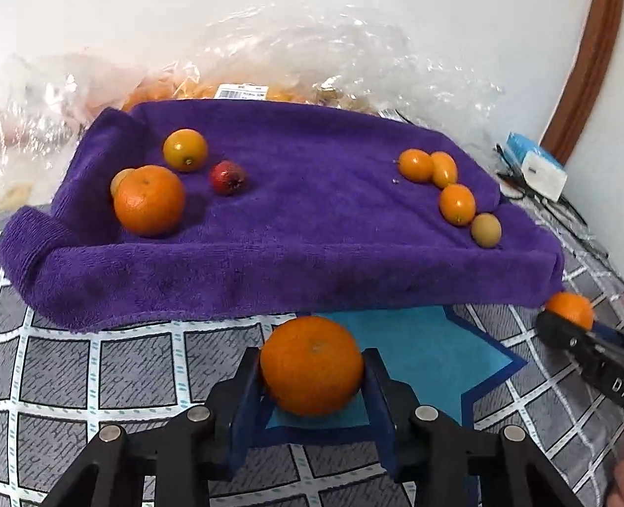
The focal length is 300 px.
Please compute the straight-line distance between the spot at (511, 384) and the spot at (540, 404). I need it in centimeters. Digits only. 2.7
What's the length of the vector from the spot at (327, 38) to the spot at (446, 54) in centimeters? Digits only. 20.6
In terms of distance from the camera, by what margin does the spot at (446, 54) exceed the spot at (540, 404) in centimeters? Digits only. 25.2
In this picture, how far from the camera is the spot at (327, 38) in centimeters? Digits only. 32.4
Distance from the spot at (209, 179) to the spot at (355, 255) in centimeters? Digits only. 11.3
How far from the camera would you say the spot at (355, 255) is in centimeters? Digits only. 12.8
